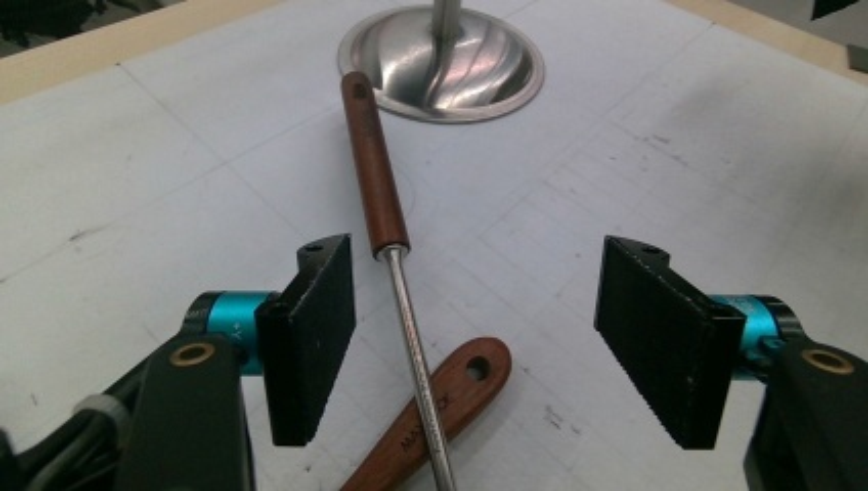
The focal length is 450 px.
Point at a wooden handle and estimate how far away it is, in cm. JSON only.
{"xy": [383, 217], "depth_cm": 19.5}
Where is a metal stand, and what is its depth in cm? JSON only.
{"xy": [451, 66], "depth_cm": 30.3}
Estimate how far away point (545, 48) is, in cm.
34.0
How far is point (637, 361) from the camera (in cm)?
8.9
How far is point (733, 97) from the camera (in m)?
0.32
